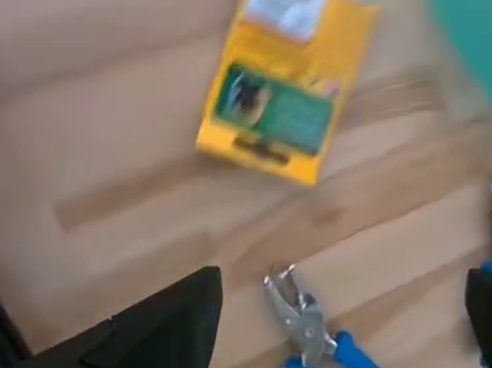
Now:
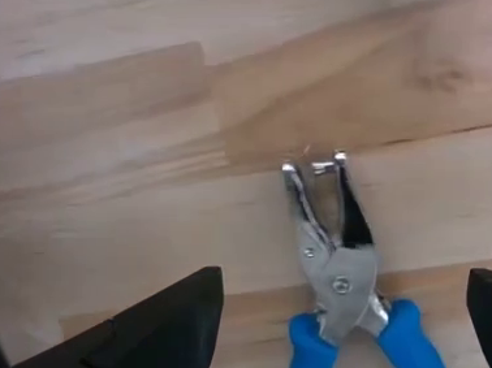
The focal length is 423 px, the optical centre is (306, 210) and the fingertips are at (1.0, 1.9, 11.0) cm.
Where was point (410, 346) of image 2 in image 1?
[352, 355]
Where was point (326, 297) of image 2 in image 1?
[303, 342]
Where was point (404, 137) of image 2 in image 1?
[318, 248]
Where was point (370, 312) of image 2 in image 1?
[326, 343]
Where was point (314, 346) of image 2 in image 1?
out of view
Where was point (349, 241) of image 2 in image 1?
[306, 305]
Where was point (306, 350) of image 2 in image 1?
out of view
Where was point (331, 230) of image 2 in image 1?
[295, 304]
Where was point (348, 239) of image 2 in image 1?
[305, 308]
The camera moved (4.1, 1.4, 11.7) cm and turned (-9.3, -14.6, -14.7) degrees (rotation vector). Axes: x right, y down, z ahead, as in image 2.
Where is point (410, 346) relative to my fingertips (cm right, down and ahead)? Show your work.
Match in image 1: (352, 355)
Lens distortion: small
With the camera's turn undone = (352, 355) rotated by (9.3, 14.6, 14.7) degrees = (430, 308)
Disparity in y = 308 - 346 = -38 px
Pixels from centre = 308 - 210 = 98 px
Depth = (focal length × move down - pixels from centre × move ahead) / disparity = (423 × 1.4 - 98 × 11.7) / (-38) = (592.2 - 1146.6) / (-38) = -554.4 / (-38) = 14.6 cm
Right of the camera = (x - centre x) × depth / focal length = (410 - 306) × 14.6 / 423 = 3.6 cm
Down from the camera = (y - centre y) × depth / focal length = (346 - 210) × 14.6 / 423 = 4.7 cm
From the fingertips = (right, down, depth) - fingertips = (3.6, 4.7, 14.6) - (1.0, 1.9, 11.0) = (2.6, 2.8, 3.6) cm
Between the fingers? no
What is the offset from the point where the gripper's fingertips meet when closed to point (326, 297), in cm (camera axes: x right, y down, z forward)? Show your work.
Match in image 1: (303, 342)
Lens distortion: small
With the camera's turn undone = (303, 342) rotated by (9.3, 14.6, 14.7) degrees = (385, 281)
Disparity in x = 385 - 326 = 59 px
Pixels from centre = 385 - 306 = 79 px
Depth = (focal length × move right - pixels from centre × move ahead) / disparity = (423 × 4.1 - 79 × 11.7) / 59 = (1734.3 - 924.3) / 59 = 810 / 59 = 13.7 cm
Right of the camera = (x - centre x) × depth / focal length = (326 - 306) × 13.7 / 423 = 0.6 cm
Down from the camera = (y - centre y) × depth / focal length = (297 - 210) × 13.7 / 423 = 2.8 cm
From the fingertips = (right, down, depth) - fingertips = (0.6, 2.8, 13.7) - (1.0, 1.9, 11.0) = (-0.4, 0.9, 2.7) cm
Between the fingers? no
